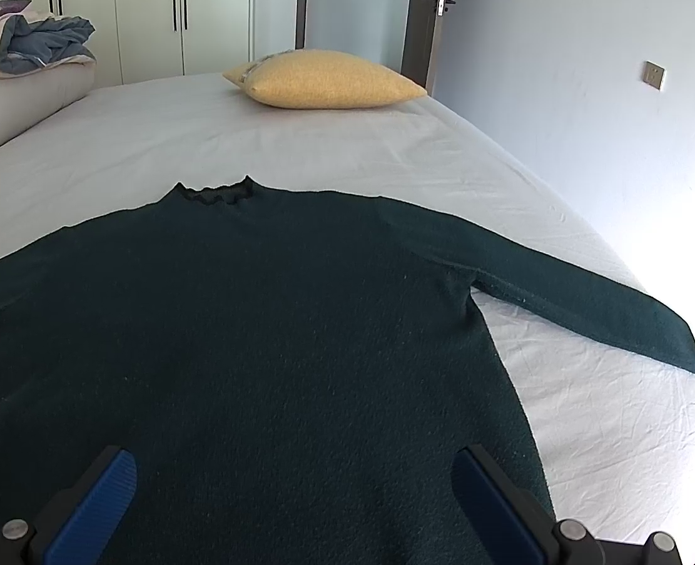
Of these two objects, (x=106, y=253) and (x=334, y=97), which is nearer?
(x=106, y=253)

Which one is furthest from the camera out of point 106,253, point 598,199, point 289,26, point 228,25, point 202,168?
point 289,26

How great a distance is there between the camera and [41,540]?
0.156ft

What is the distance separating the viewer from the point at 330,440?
0.682 ft

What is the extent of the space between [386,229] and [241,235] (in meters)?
0.145

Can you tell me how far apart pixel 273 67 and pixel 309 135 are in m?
0.267

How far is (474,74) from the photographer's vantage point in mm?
1915

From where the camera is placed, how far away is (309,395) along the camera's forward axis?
0.230 m

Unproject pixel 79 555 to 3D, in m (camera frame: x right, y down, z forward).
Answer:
(-0.061, 0.062, 0.055)

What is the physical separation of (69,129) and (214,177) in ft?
2.161

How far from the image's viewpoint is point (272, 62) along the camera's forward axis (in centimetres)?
76.1

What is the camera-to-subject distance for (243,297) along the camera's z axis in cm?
29.5

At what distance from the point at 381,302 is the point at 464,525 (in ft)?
0.594

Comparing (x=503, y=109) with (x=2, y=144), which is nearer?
(x=2, y=144)

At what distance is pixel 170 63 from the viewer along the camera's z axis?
73.80 inches

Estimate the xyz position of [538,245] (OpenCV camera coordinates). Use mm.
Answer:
(232, -51, 424)

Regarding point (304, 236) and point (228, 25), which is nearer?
point (304, 236)

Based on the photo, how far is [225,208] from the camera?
1.314 feet

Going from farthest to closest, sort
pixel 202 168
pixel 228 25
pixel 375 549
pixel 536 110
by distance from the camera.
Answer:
pixel 228 25 → pixel 536 110 → pixel 202 168 → pixel 375 549

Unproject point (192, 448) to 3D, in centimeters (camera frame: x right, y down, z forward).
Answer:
(-8.7, 9.3, 19.0)

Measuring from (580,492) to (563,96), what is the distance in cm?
172.1

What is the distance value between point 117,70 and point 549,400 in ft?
8.318

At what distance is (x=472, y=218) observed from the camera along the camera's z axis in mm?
444
